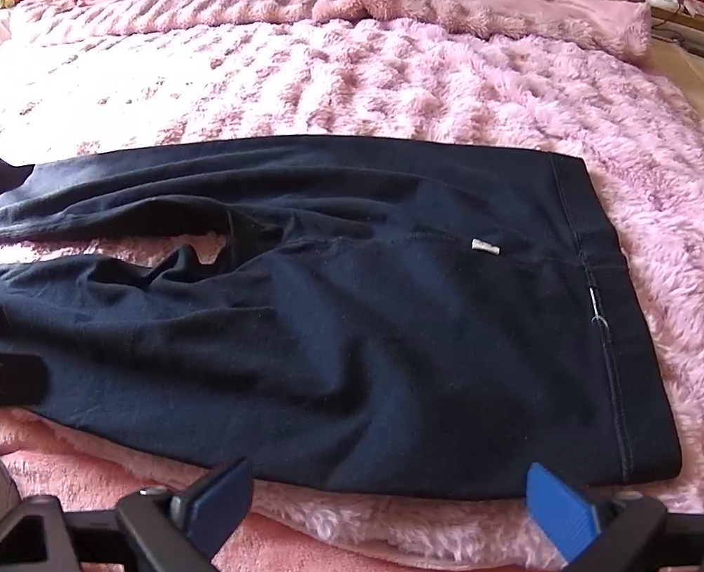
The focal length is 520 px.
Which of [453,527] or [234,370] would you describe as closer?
[453,527]

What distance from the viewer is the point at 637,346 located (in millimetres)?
301

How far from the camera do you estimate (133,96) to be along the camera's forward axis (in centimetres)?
75.3

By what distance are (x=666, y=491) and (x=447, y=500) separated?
12.4 centimetres

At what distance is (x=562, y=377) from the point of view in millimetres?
295

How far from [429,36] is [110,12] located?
910 mm

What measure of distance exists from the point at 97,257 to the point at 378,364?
0.918 feet

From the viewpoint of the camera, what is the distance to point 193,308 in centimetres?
38.5

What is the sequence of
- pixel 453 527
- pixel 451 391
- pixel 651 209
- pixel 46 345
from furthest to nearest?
pixel 651 209
pixel 46 345
pixel 451 391
pixel 453 527

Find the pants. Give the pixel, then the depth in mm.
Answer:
(364, 317), 348 mm

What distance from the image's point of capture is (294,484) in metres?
0.275

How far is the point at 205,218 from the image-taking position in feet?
1.485

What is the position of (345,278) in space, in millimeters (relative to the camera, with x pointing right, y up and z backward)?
(-5, 6, -392)

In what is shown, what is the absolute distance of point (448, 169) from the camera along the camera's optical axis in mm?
493

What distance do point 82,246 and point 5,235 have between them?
120 mm

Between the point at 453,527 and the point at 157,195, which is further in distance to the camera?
the point at 157,195

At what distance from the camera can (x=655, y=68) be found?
2.936 ft

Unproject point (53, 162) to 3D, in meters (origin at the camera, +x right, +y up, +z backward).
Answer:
(-0.399, 0.173, -0.606)
